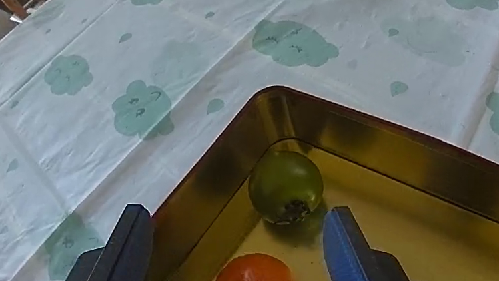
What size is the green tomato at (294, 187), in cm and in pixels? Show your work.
Actual size ~ 3.6 cm
Edge pixels: (249, 187), (323, 187)
Apparent size = 323 - 249 = 74 px
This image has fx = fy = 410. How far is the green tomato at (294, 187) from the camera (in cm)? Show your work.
Distance from the camera = focal length * actual size / apparent size = 410 * 3.6 / 74 = 19.9 cm
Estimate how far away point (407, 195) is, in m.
0.20
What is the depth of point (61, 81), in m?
0.35
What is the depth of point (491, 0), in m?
0.27
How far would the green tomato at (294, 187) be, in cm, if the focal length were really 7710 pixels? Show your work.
Distance from the camera = focal length * actual size / apparent size = 7710 * 3.6 / 74 = 375.1 cm
